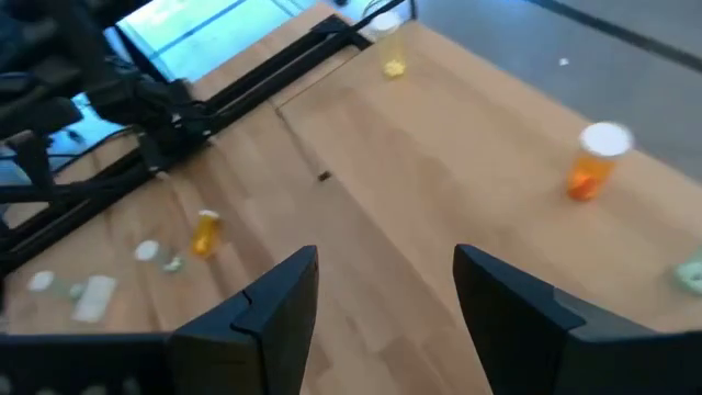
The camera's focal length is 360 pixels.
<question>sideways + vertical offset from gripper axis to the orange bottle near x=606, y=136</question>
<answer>14.4 centimeters right, 1.5 centimeters up</answer>
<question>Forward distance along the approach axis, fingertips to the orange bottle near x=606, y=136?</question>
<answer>around 12.4 centimeters</answer>
